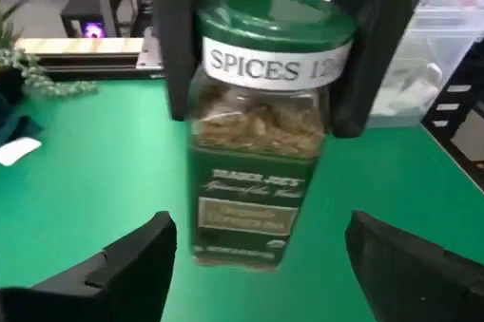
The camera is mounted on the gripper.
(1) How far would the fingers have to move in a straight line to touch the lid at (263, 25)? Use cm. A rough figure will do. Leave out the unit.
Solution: 7
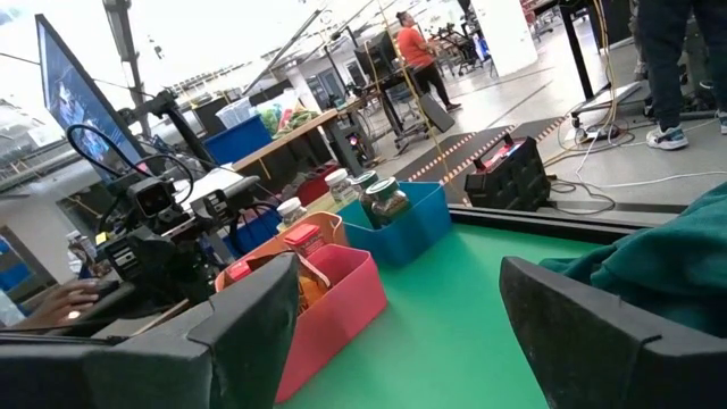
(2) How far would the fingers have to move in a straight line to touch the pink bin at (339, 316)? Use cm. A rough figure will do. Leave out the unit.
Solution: 31
